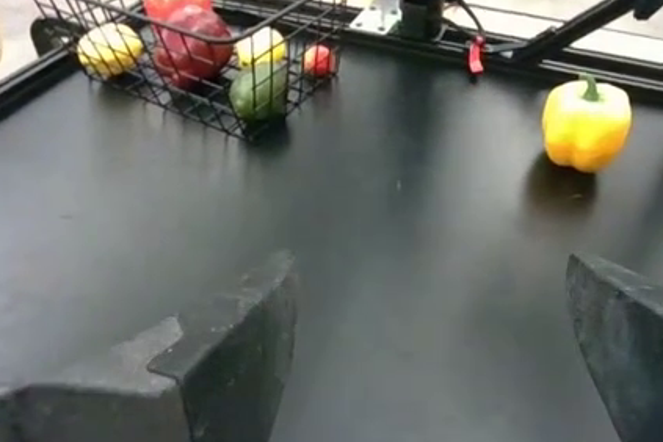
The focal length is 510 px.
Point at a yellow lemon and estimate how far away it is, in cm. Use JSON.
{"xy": [112, 46], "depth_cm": 55.4}
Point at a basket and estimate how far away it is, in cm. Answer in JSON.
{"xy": [157, 55], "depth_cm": 54.0}
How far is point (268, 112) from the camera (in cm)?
51.5
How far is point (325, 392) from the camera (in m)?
0.32
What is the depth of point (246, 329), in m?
0.07
